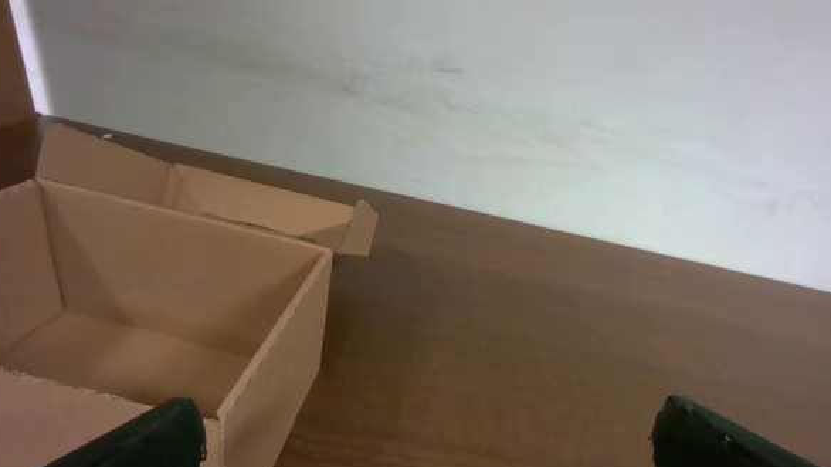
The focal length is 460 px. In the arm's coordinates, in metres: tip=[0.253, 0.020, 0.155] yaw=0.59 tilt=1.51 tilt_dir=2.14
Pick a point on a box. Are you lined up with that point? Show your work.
Box: pixel (153, 303)
Going straight down, the gripper lands: below the image
Gap right in the image ≈ -0.166 m
Gap up in the image ≈ 0.192 m
Image right, in the arm's axes = (cos(yaw), sin(yaw)) = (cos(0.59), sin(0.59)) = (0.831, 0.556)
Image up, in the arm's axes = (-sin(yaw), cos(yaw)) = (-0.556, 0.831)
Move = gap right × image right + gap up × image up = -0.166 × (0.831, 0.556) + 0.192 × (-0.556, 0.831) = (-0.245, 0.067) m
Goal = tip + move = (0.253, 0.020) + (-0.245, 0.067) = (0.008, 0.087) m
Distance to move = √((-0.245)² + 0.067²) = 0.254 m
Lined up (within 0.02 m)? 0.254 ≥ 0.02, so no
